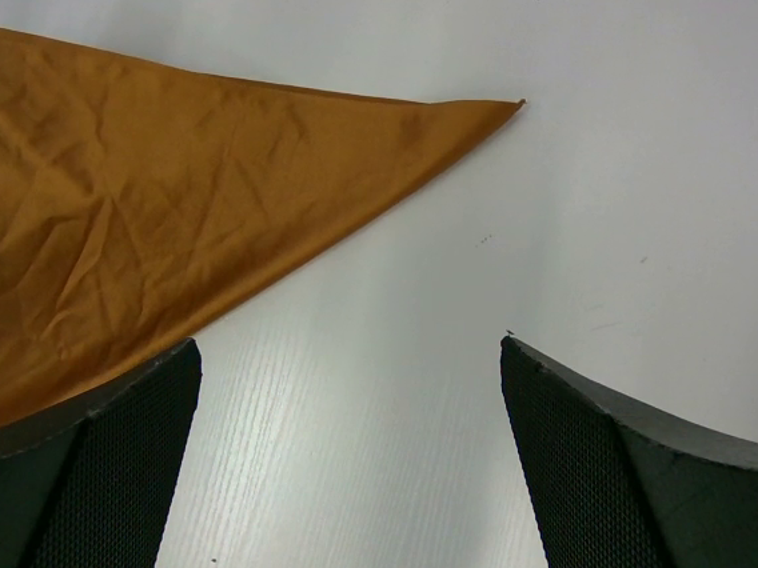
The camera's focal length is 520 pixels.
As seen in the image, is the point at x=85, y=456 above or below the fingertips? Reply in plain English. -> In the image, the point at x=85, y=456 is below the fingertips.
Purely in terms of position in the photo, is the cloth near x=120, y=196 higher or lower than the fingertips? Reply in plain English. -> In the photo, the cloth near x=120, y=196 appears higher than the fingertips.
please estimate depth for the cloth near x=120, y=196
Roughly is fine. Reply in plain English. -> It's about 443 mm away.
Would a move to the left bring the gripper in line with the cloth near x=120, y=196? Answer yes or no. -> yes
